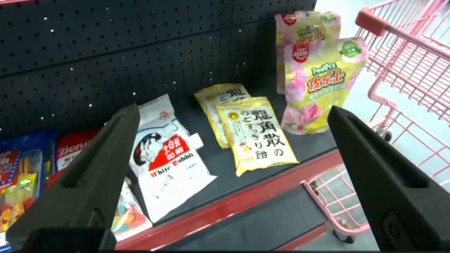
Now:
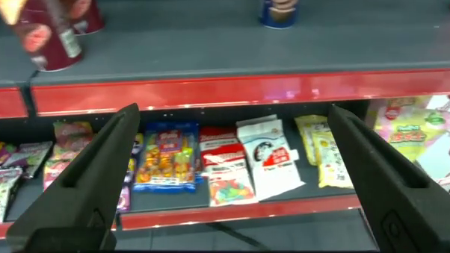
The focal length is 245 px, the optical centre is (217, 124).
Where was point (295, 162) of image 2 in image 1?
[198, 151]
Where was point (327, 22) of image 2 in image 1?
out of view
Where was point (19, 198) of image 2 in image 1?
out of view
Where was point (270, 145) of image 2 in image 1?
[158, 137]
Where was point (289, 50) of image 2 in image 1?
out of view
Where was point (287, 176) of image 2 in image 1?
[189, 174]
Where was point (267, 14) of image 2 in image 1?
out of view
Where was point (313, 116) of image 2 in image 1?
[217, 85]
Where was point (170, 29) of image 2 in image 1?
out of view
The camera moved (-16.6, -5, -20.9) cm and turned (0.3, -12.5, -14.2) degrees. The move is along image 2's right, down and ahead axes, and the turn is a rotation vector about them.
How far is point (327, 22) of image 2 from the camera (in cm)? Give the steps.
Same point in image 1: out of view, so can't triangulate
Depth: about 45.1 cm
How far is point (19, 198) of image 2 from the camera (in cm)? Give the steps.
Same point in image 1: out of view, so can't triangulate
Depth: about 66.0 cm
